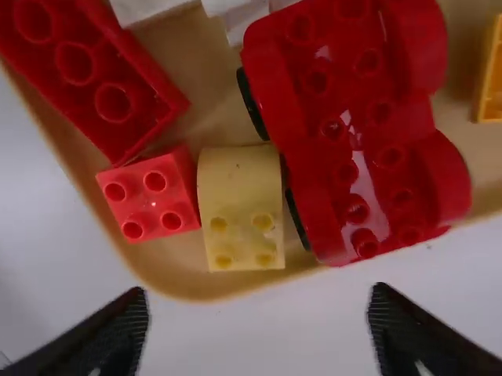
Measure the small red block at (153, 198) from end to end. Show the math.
Real size ≈ 3.6 cm
Opposite edges: (112, 212), (196, 185)
Size in the image = sqrt((196 - 112)^2 + (212 - 185)^2) = 88 px
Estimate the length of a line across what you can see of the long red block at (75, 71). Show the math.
Real size ≈ 3.7 cm
Opposite edges: (47, 100), (120, 27)
Size in the image = sqrt((120 - 47)^2 + (100 - 27)^2) = 103 px
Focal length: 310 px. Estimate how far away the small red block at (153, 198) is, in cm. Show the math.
Depth = focal length * real size / size in the image = 310 * 3.6 / 88 = 12.7 cm
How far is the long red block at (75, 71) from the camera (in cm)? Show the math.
Depth = focal length * real size / size in the image = 310 * 3.7 / 103 = 11.1 cm
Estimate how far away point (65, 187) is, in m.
0.14
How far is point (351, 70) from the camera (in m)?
0.10
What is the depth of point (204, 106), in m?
0.13
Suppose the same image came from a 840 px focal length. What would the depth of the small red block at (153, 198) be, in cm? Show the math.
Depth = focal length * real size / size in the image = 840 * 3.6 / 88 = 34.4 cm
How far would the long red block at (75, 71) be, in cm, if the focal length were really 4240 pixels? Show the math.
Depth = focal length * real size / size in the image = 4240 * 3.7 / 103 = 152.3 cm
